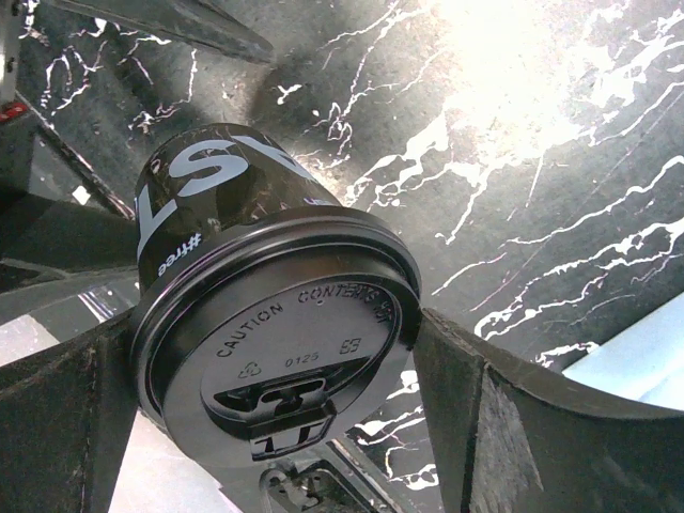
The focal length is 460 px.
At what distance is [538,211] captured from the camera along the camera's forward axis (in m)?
0.289

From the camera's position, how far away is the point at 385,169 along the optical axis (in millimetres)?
280

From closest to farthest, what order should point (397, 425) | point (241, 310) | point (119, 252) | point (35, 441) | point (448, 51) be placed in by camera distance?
point (35, 441) → point (241, 310) → point (119, 252) → point (448, 51) → point (397, 425)

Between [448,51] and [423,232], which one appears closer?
[448,51]

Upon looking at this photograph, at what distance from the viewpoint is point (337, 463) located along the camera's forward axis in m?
0.409

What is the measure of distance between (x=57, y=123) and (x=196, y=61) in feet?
0.328

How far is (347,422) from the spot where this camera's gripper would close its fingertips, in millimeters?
42

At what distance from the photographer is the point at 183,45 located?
0.250 metres

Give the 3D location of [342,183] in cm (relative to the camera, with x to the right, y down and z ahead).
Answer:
(0.0, -4.5, 28.5)

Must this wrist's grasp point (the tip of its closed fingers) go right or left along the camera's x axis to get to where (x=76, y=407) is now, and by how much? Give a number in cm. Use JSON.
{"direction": "left", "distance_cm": 3.7}

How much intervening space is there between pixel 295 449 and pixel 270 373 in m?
0.041

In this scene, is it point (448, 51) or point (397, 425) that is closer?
point (448, 51)

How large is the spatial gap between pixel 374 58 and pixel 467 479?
0.214 m

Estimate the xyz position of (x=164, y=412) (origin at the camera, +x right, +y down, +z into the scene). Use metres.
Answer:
(-0.045, 0.039, 0.113)

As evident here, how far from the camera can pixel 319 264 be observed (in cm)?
11.1

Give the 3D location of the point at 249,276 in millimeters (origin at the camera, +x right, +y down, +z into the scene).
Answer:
(-22, 5, 107)

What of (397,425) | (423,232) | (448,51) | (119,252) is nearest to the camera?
(119,252)

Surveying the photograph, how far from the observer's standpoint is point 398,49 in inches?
9.79

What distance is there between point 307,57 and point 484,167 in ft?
0.391

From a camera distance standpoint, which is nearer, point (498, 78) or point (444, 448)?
point (444, 448)

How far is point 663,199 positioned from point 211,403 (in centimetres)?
28.3

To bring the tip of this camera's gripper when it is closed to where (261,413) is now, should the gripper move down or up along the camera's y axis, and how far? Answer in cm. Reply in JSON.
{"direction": "down", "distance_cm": 2.7}

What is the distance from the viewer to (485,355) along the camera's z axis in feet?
0.338

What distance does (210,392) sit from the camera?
4.62 inches

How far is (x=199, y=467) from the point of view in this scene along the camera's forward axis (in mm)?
421

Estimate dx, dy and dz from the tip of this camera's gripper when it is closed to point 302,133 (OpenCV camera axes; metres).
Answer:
(-0.003, -0.091, 0.123)

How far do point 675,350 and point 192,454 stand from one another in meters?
0.281
